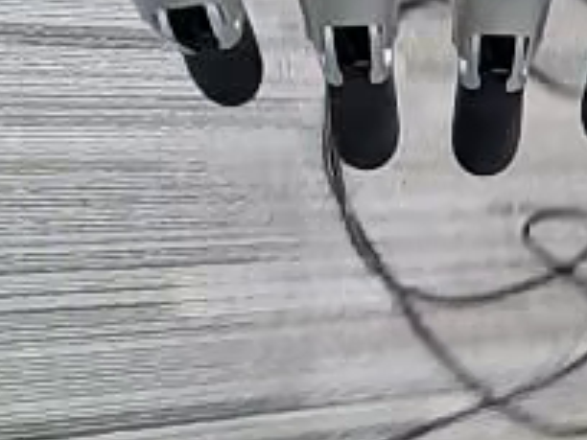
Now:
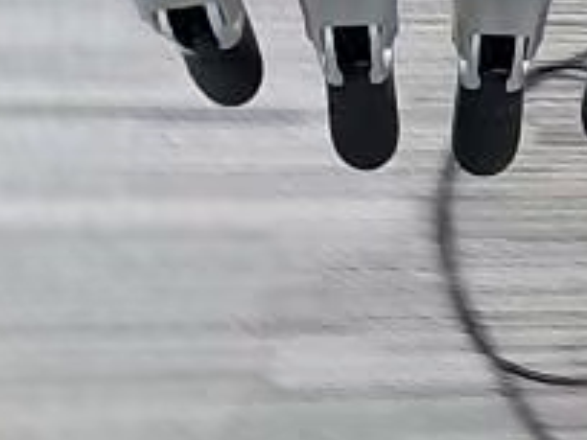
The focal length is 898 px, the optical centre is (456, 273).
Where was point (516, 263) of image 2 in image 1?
[401, 190]
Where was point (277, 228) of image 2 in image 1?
[167, 159]
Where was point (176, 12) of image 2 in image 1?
on the gripper
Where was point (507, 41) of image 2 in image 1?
on the gripper
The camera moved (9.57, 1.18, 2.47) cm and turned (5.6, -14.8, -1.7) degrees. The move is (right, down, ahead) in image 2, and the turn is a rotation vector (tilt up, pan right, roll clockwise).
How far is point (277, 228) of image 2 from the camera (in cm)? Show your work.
Match in image 1: (167, 159)
Lens distortion: small
Corrected for the turn = (167, 159) rotated by (-5.6, 14.8, 1.7) degrees = (412, 246)
Parallax in x = 412 - 277 = 135 px
Pixels from centre = 412 - 456 = -44 px
Depth = (focal length · move right - pixels from centre · move ahead) / parallax = (898 · 9.57 - (-44) · 2.47) / 135 = (8593.86 - (-108.68)) / 135 = 8702.54 / 135 = 64.5 cm
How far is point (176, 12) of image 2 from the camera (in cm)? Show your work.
Match in image 1: it moves with the camera, so can't triangulate
Estimated depth ≈ 14.8 cm
